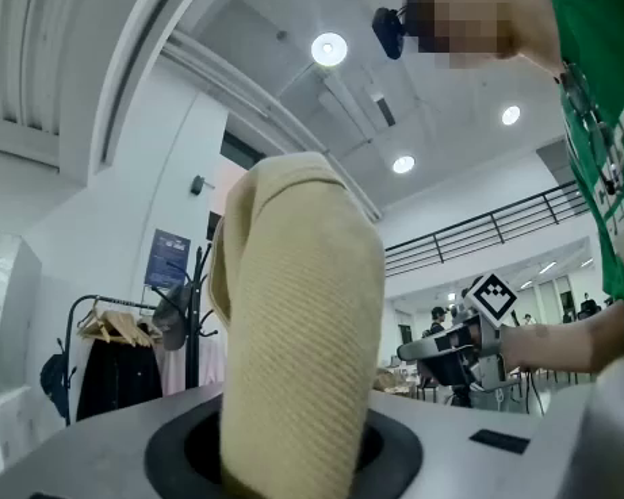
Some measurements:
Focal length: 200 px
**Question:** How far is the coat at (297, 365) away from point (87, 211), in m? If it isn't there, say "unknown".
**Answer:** 1.75 m.

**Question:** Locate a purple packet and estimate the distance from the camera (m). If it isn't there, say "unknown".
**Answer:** unknown

